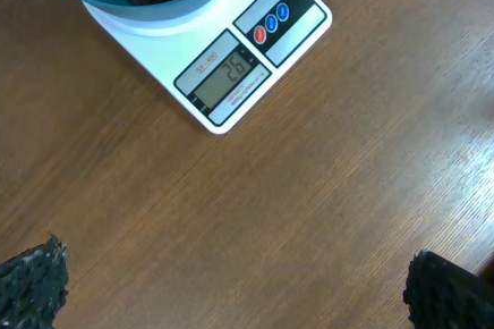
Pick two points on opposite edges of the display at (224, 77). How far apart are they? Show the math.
Real size ≈ 5.1 cm
Opposite edges: (201, 101), (243, 59)
Size in the image = √((243 − 201)² + (101 − 59)²) = 59 px
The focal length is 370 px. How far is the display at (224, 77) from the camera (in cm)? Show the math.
Depth = focal length × real size / size in the image = 370 × 5.1 / 59 = 32.0 cm
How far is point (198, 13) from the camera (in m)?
0.300
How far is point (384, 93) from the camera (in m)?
0.337
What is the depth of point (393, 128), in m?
0.334
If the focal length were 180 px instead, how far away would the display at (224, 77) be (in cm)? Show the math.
Depth = focal length × real size / size in the image = 180 × 5.1 / 59 = 15.6 cm
